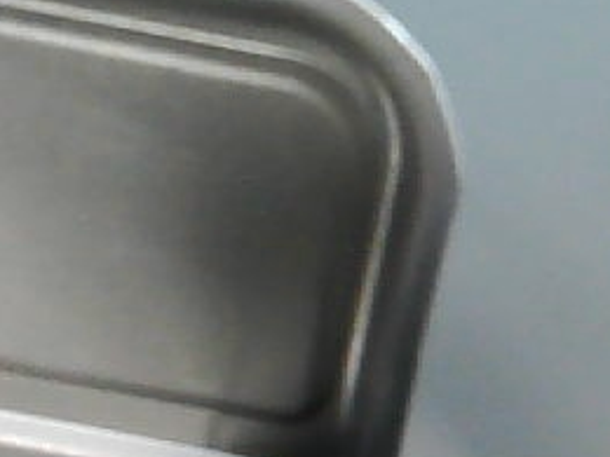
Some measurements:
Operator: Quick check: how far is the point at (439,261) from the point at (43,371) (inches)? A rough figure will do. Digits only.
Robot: 2
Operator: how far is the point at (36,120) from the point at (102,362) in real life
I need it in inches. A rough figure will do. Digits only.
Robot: 1
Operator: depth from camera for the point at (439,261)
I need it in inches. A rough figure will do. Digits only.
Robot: 5
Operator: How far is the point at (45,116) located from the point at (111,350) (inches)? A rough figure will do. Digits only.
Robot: 1
